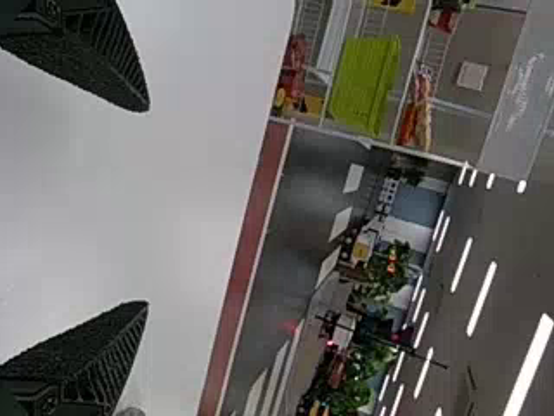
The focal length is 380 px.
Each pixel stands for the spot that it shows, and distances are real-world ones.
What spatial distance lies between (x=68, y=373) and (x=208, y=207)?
331 mm

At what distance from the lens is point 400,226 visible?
1014.7 centimetres

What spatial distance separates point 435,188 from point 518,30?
8.830 metres

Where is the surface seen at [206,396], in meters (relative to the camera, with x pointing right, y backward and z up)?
(-0.597, -3.253, -1.618)

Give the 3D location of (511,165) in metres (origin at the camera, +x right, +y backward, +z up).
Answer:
(0.939, -1.439, 0.170)

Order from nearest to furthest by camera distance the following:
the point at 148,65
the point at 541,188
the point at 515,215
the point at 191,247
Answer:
the point at 148,65 < the point at 191,247 < the point at 541,188 < the point at 515,215

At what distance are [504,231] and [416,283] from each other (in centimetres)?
423.0

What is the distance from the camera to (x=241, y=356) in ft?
12.297

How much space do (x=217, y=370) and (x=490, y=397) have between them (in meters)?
3.271

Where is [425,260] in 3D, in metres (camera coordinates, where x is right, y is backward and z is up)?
(3.981, -9.845, -1.421)

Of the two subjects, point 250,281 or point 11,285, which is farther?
point 250,281

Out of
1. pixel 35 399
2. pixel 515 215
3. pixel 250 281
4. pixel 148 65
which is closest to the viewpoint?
pixel 35 399

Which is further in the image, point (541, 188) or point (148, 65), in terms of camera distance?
point (541, 188)

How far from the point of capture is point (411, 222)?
10.044 m

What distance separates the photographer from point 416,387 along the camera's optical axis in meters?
7.398

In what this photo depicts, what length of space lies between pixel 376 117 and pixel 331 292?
6940mm

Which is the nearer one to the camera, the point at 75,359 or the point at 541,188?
the point at 75,359

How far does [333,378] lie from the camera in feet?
28.781

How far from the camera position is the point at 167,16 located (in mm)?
298

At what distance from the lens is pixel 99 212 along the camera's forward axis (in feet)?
0.967

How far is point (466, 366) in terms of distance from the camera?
17.627 ft

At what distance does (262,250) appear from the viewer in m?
3.416

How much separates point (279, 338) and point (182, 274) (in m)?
4.996
